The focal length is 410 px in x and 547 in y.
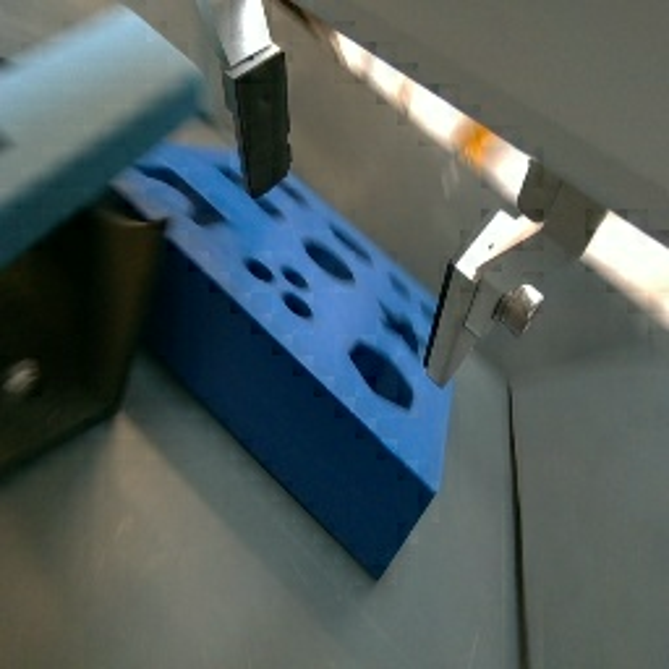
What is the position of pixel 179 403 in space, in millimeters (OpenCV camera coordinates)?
(-74, 26, 205)

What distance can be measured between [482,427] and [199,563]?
0.991ft

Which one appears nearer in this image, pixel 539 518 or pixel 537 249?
pixel 537 249

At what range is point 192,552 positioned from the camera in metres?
0.158

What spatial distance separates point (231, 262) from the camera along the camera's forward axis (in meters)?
0.215

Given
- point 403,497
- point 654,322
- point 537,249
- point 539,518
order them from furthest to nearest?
1. point 654,322
2. point 539,518
3. point 403,497
4. point 537,249

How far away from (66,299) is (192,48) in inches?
19.01

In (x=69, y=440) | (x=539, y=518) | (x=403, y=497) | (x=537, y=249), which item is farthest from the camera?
(x=539, y=518)

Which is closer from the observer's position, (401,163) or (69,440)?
(69,440)

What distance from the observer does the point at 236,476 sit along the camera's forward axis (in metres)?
0.194

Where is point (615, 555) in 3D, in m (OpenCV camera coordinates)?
(0.173, 0.099, 0.242)

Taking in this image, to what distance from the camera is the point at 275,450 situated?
0.202m

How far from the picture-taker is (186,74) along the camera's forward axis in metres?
0.174

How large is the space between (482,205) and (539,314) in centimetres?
12.4

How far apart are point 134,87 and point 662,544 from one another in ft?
1.082

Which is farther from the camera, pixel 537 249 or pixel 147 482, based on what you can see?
pixel 147 482

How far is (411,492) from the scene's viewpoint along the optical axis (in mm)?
182

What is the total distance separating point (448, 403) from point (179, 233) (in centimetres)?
16.8

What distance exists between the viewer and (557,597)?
0.760ft

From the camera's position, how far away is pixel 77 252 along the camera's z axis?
0.165 meters

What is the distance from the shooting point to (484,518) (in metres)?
0.286

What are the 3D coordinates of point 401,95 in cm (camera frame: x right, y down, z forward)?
(10.7, -25.9, 58.6)

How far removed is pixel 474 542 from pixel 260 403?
0.526ft
